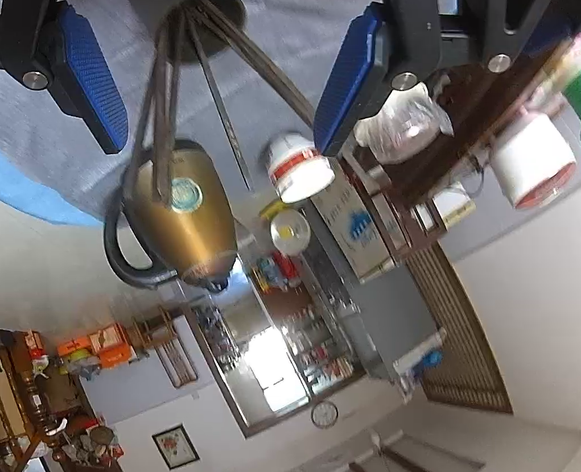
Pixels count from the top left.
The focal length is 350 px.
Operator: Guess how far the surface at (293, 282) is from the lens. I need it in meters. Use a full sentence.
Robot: In this image, the depth of the surface at (293, 282) is roughly 4.4 meters.
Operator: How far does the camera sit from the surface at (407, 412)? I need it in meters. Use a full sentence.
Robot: Relative to the camera, the surface at (407, 412) sits at a depth of 4.0 meters.
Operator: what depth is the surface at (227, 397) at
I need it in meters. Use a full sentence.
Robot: In camera coordinates, the surface at (227, 397) has a depth of 4.2 meters.
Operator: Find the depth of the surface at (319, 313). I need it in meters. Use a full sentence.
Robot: The distance between the camera and the surface at (319, 313) comes out to 4.6 meters.
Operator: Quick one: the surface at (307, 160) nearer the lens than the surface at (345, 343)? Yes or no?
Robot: yes
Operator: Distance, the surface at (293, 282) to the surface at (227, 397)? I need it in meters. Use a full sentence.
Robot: The straight-line distance between the surface at (293, 282) and the surface at (227, 397) is 1.7 meters.
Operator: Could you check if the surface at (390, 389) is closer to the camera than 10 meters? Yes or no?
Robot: yes
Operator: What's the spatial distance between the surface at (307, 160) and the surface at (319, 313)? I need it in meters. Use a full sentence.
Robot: The surface at (307, 160) and the surface at (319, 313) are 4.2 meters apart.
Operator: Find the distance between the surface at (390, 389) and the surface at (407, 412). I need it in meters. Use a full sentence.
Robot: The estimated distance from the surface at (407, 412) to the surface at (390, 389) is 0.5 meters.
